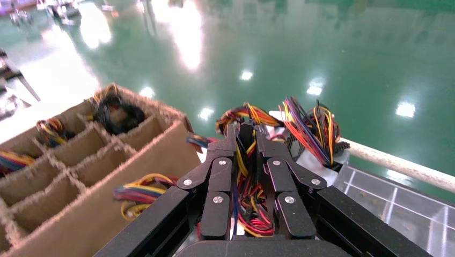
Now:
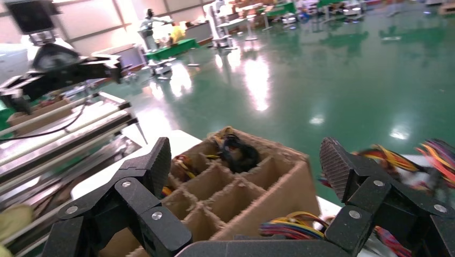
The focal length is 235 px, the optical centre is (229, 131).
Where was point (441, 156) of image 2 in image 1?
[290, 113]
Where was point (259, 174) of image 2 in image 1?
[141, 134]
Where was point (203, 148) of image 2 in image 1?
[82, 109]
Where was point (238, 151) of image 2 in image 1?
[122, 111]
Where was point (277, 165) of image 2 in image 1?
[160, 125]
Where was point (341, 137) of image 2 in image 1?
[262, 93]
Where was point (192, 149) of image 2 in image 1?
[66, 112]
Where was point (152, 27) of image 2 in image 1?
out of view
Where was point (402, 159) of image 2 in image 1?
[267, 116]
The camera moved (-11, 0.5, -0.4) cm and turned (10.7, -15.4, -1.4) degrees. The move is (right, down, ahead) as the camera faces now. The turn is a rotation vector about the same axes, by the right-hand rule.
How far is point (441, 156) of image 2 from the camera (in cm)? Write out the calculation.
In image 1: (290, 113)
Lens distortion: small
Without the rotation = (290, 113) rotated by (-10.7, 15.4, 1.4) degrees = (365, 160)
Shift in x = 365 - 441 = -76 px
Pixels from centre = 365 - 229 = 136 px
Depth = (focal length × move right - pixels from centre × move ahead) / shift = (235 × (-11) - 136 × (-0.4)) / (-76) = (-2585 - (-54.4)) / (-76) = -2530.6 / (-76) = 33.3 cm
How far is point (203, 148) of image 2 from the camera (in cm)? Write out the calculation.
In image 1: (82, 109)
Lens distortion: small
Without the rotation = (82, 109) rotated by (-10.7, 15.4, 1.4) degrees = (159, 151)
Shift in x = 159 - 203 = -44 px
Pixels from centre = 159 - 229 = -70 px
Depth = (focal length × move right - pixels from centre × move ahead) / shift = (235 × (-11) - (-70) × (-0.4)) / (-44) = (-2585 - 28) / (-44) = -2613 / (-44) = 59.4 cm
